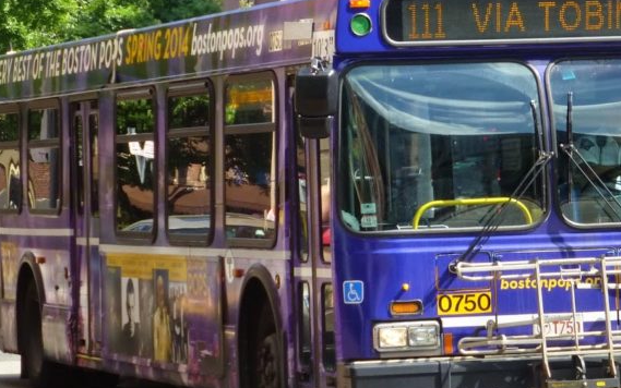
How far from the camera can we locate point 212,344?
46.9ft

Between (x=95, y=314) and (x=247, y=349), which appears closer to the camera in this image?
(x=247, y=349)

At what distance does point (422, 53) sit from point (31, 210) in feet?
23.6

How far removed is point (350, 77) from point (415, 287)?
1.27m

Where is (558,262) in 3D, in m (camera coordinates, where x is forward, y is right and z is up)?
(12.11, 1.43, -0.39)

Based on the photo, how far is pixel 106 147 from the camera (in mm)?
16589

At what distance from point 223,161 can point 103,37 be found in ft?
11.0

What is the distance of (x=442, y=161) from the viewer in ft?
39.6

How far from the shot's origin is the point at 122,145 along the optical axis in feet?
53.1

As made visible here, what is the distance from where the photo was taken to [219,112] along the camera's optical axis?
14.2 meters

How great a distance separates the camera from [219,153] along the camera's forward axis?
14.1 metres

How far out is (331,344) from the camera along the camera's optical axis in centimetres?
1227

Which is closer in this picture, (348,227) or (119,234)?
(348,227)

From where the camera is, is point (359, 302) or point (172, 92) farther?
point (172, 92)

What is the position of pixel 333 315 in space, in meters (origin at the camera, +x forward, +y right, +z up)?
(12.15, 0.13, -0.70)

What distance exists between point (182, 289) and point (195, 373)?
618mm

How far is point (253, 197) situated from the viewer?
1356cm

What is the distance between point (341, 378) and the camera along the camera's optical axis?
11.9 meters

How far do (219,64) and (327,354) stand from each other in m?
2.67

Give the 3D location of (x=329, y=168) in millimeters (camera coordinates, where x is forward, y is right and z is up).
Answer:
(12189, 107, 148)

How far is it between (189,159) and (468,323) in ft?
10.9
